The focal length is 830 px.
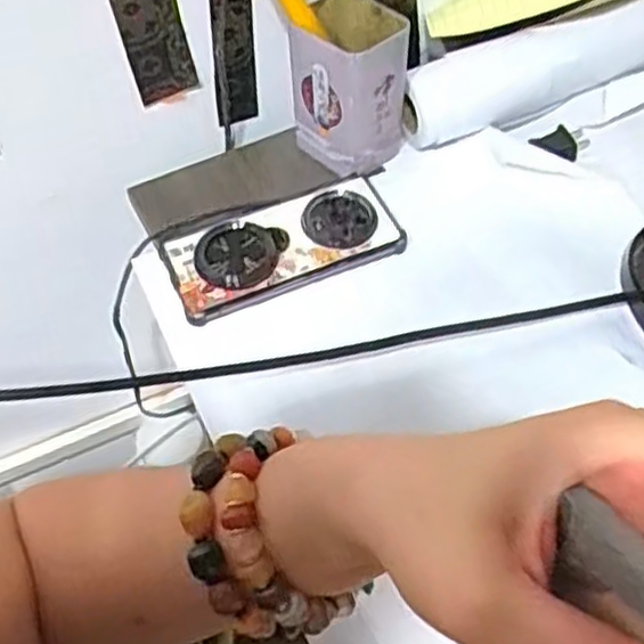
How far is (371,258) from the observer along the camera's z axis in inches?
23.38

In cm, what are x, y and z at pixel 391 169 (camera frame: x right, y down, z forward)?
(5.5, -12.1, 66.1)

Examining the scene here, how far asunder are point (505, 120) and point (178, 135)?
0.259 m

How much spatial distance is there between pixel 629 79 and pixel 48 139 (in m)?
0.464

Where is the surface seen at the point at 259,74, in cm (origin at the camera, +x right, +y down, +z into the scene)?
(-4.9, -19.4, 65.3)

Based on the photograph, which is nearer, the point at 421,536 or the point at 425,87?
the point at 421,536

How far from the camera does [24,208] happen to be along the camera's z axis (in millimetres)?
658

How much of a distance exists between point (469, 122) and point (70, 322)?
382 millimetres

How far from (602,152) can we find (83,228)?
422 mm

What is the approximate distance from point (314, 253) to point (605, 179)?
238mm

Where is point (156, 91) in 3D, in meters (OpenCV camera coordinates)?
(-0.125, -0.174, 0.628)

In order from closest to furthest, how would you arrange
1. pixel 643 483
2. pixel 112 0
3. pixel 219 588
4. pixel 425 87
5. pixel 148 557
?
pixel 643 483 → pixel 219 588 → pixel 148 557 → pixel 112 0 → pixel 425 87

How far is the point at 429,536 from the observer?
0.732 ft

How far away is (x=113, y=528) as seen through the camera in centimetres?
34.8

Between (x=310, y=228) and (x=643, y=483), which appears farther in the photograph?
(x=310, y=228)

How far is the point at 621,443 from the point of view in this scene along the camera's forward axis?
0.206m

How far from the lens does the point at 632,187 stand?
64.7cm

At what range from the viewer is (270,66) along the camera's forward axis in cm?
65.0

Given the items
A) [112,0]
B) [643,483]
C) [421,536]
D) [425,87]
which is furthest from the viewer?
[425,87]

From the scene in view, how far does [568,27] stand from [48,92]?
0.400 meters

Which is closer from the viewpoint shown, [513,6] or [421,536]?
[421,536]

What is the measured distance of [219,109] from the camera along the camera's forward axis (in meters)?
0.665

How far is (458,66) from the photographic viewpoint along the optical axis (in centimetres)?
65.2
